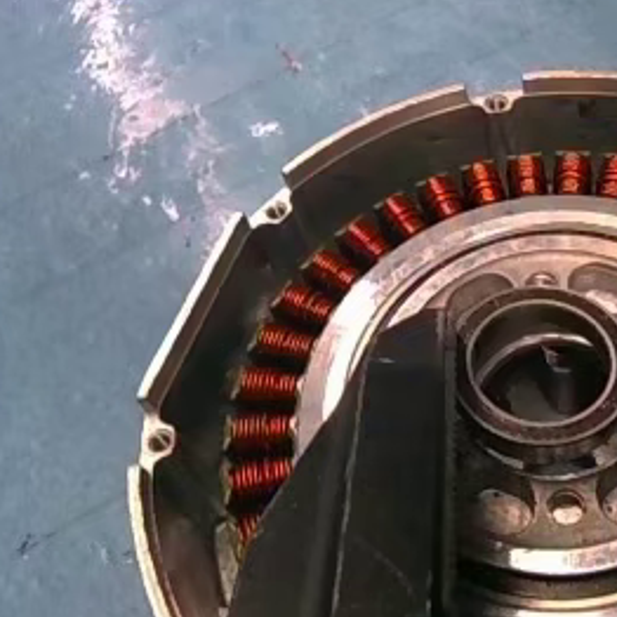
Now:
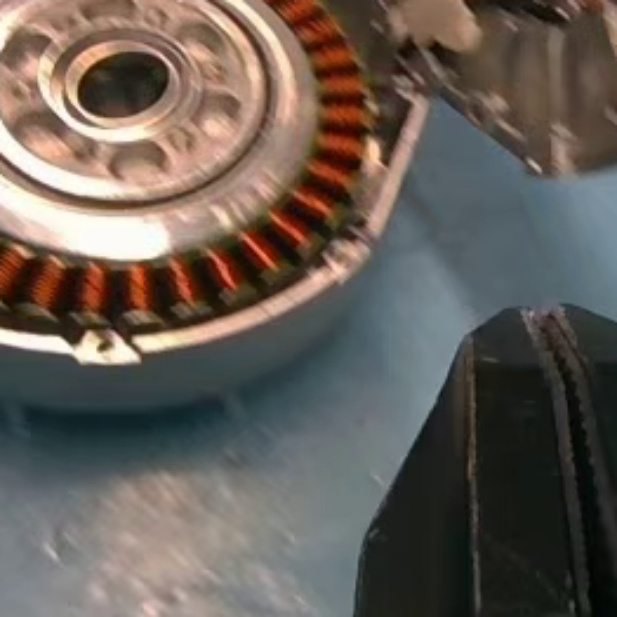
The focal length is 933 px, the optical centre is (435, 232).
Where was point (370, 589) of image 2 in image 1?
on the gripper
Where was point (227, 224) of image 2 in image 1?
out of view
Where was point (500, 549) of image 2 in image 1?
on the gripper
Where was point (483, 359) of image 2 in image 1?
on the gripper
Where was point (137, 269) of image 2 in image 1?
out of view
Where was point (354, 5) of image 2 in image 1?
out of view
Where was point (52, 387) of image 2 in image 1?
out of view
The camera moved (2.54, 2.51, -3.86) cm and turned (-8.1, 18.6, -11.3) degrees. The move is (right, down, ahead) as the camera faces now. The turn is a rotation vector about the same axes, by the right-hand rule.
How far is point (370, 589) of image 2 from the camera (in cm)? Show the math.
In image 1: it moves with the camera, so can't triangulate
Depth ≈ 6.6 cm
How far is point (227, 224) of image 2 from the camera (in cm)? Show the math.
In image 1: out of view, so can't triangulate
Depth ≈ 13.9 cm
